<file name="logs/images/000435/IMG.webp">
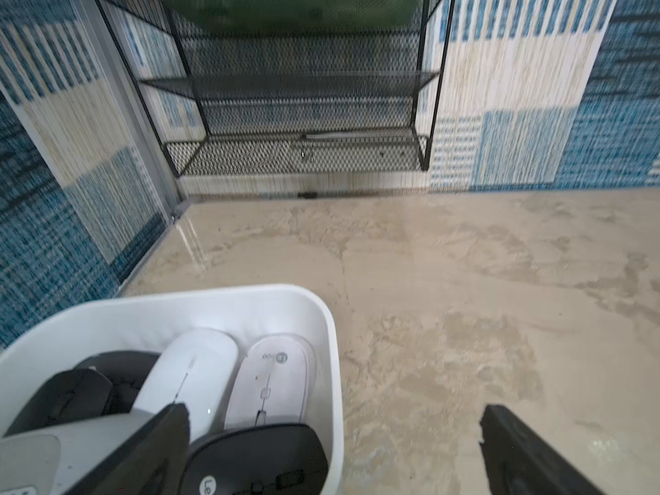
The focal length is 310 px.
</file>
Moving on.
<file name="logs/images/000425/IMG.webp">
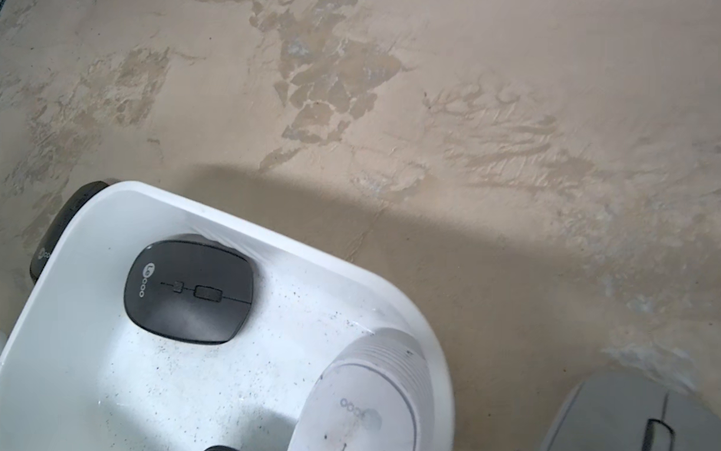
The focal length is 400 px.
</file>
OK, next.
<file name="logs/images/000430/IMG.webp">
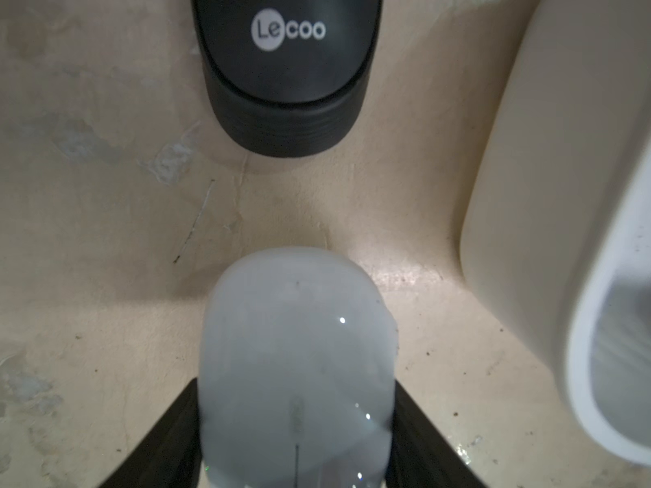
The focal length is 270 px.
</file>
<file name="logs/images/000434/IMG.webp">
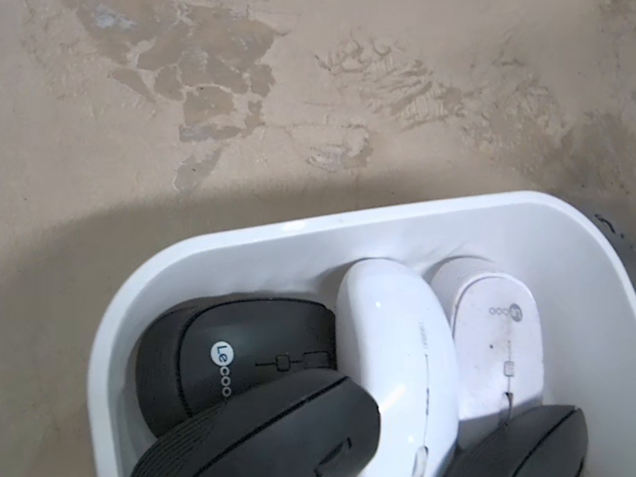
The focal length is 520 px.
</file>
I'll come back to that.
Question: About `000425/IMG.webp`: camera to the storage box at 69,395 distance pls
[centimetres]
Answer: 24.1 cm

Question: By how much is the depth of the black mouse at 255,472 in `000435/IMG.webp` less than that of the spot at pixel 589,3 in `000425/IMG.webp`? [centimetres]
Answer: 6.4 cm

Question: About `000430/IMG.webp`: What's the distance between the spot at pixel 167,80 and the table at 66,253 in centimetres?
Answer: 8.1 cm

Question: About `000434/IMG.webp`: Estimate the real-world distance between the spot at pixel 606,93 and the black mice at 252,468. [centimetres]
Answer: 37.6 cm

